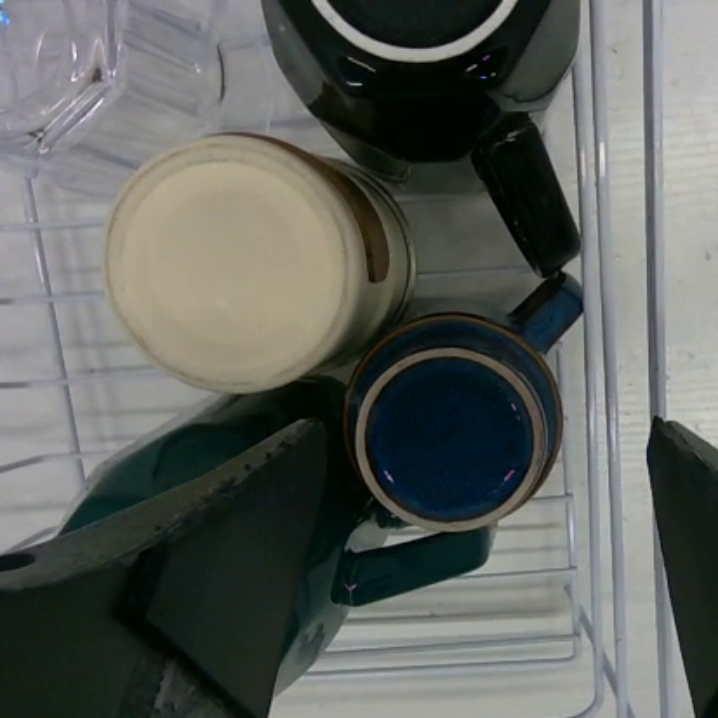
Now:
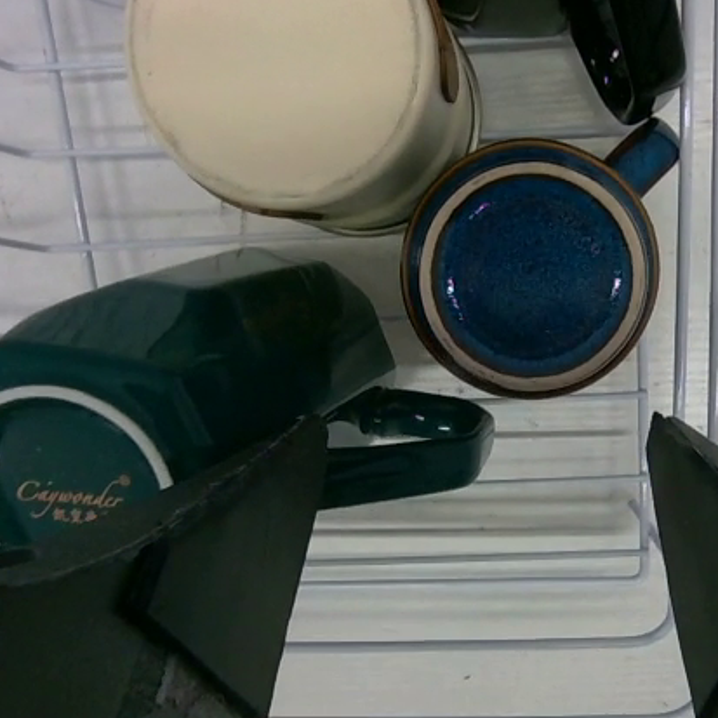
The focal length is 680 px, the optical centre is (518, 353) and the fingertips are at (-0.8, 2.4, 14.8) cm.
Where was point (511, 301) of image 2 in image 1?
[434, 460]
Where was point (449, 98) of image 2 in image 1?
[378, 280]
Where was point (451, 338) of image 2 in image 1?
[385, 494]
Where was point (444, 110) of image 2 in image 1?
[375, 289]
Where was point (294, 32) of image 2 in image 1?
[243, 254]
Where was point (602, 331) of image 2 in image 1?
[510, 481]
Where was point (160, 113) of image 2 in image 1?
[131, 321]
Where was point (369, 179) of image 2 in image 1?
[310, 368]
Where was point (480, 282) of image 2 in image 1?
[407, 447]
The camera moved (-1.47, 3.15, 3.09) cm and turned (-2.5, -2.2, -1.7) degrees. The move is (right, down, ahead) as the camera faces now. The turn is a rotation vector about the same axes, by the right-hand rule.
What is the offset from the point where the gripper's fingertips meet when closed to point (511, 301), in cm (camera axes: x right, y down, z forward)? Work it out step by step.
Same point in image 1: (434, 460)
Lens distortion: small
Corrected for the turn = (434, 460) rotated by (2.5, 2.2, 1.7) degrees = (458, 427)
Shift in y = 427 - 301 = 126 px
Pixels from centre = 427 - 353 = 74 px
Depth = (focal length · move down - pixels from centre · move ahead) / shift = (680 · 3.15 - 74 · 3.09) / 126 = (2142 - 228.66) / 126 = 1913.34 / 126 = 15.2 cm
Right of the camera = (x - centre x) · depth / focal length = (511 - 518) · 15.2 / 680 = -0.2 cm
Down from the camera = (y - centre y) · depth / focal length = (301 - 353) · 15.2 / 680 = -1.2 cm
Offset = (right, down, depth) - fingertips = (-0.2, -1.2, 15.2) - (-0.8, 2.4, 14.8) = (0.6, -3.6, 0.4) cm
Would the fingertips close on that exact spot? no
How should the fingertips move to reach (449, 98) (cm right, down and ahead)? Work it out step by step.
Same point in image 1: (378, 280)
Lens distortion: small
Corrected for the turn = (378, 280) rotated by (2.5, 2.2, 1.7) degrees = (407, 247)
Shift in y = 247 - 98 = 149 px
Pixels from centre = 247 - 353 = -106 px
Depth = (focal length · move down - pixels from centre · move ahead) / shift = (680 · 3.15 - (-106) · 3.09) / 149 = (2142 - (-327.54)) / 149 = 2469.54 / 149 = 16.6 cm
Right of the camera = (x - centre x) · depth / focal length = (449 - 518) · 16.6 / 680 = -1.7 cm
Down from the camera = (y - centre y) · depth / focal length = (98 - 353) · 16.6 / 680 = -6.2 cm
Offset = (right, down, depth) - fingertips = (-1.7, -6.2, 16.6) - (-0.8, 2.4, 14.8) = (-0.9, -8.6, 1.8) cm
Would the fingertips close on that exact spot? no
